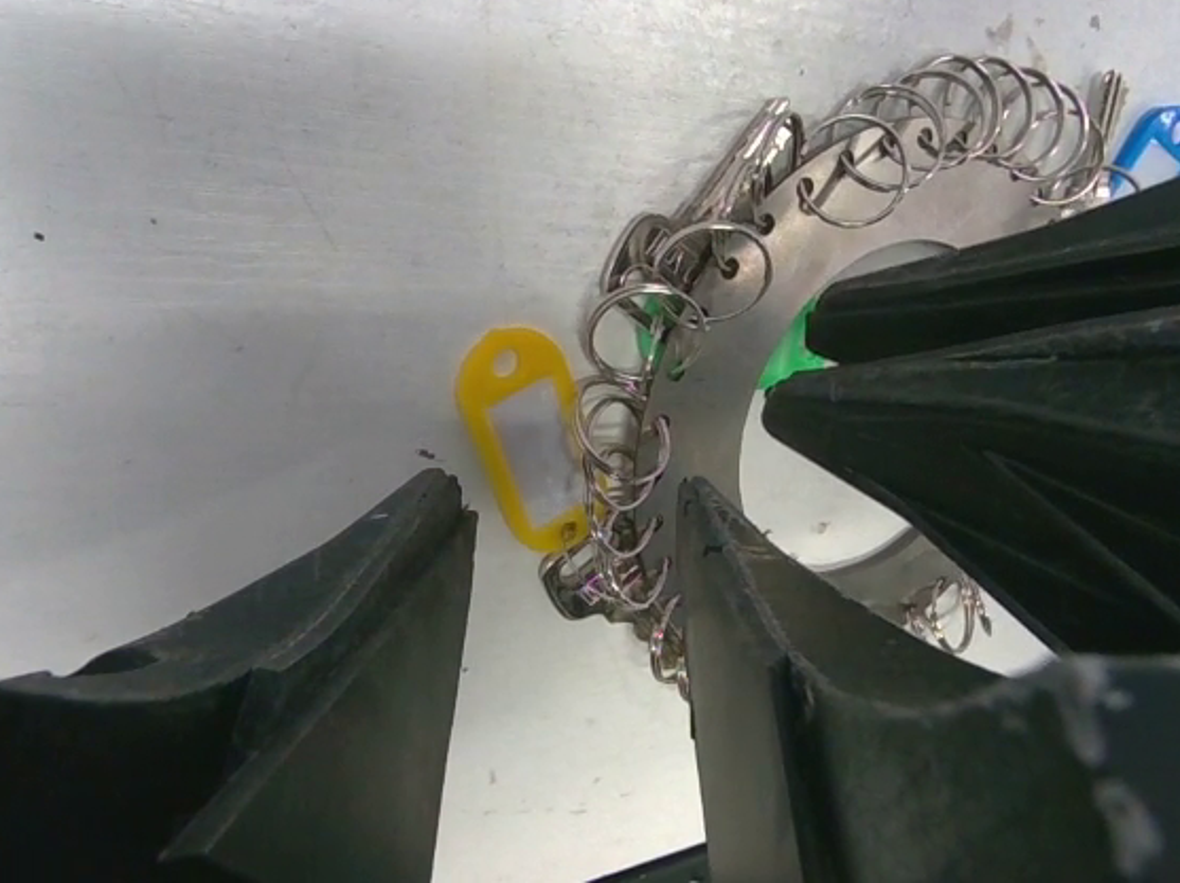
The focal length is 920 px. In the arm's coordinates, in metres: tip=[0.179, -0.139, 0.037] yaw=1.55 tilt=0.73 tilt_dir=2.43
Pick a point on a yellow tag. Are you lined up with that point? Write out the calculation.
Yellow tag: at (513, 358)
Where the gripper would land if it went straight down: (493, 427)
Error right in the image ≈ 0.005 m
Error up in the image ≈ 0.013 m
Image right, in the arm's axes = (cos(yaw), sin(yaw)) = (cos(1.55), sin(1.55)) = (0.021, 1.000)
Image up, in the arm's axes = (-sin(yaw), cos(yaw)) = (-1.000, 0.021)
Move = error right * image right + error up * image up = 0.005 * (0.021, 1.000) + 0.013 * (-1.000, 0.021) = (-0.013, 0.005) m
New position = tip + move = (0.179, -0.139) + (-0.013, 0.005) = (0.166, -0.134) m
Distance to move = sqrt((-0.013)^2 + 0.005^2) = 0.014 m
Lined up (within 0.02 m)? 0.014 < 0.02, so yes
